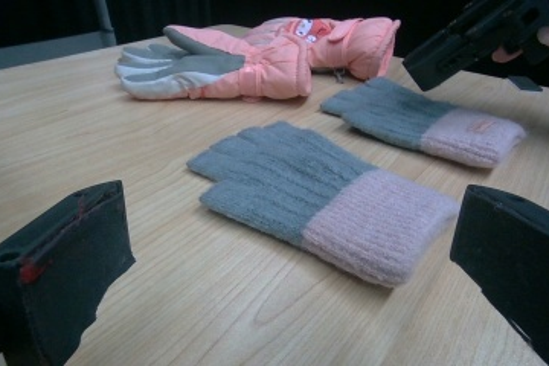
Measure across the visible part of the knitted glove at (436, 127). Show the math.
Actual span: about 14.8 cm
Endpoints: (335, 94), (509, 151)
Apparent span = sqrt((509 - 335)^2 + (151 - 94)^2) = 183 px
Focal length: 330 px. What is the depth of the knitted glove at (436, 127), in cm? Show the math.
Distance = focal length * actual span / apparent span = 330 * 14.8 / 183 = 26.7 cm
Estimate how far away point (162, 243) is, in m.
0.176
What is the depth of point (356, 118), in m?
0.279
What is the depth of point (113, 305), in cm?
14.5
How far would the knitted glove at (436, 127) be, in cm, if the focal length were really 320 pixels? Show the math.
Distance = focal length * actual span / apparent span = 320 * 14.8 / 183 = 25.9 cm
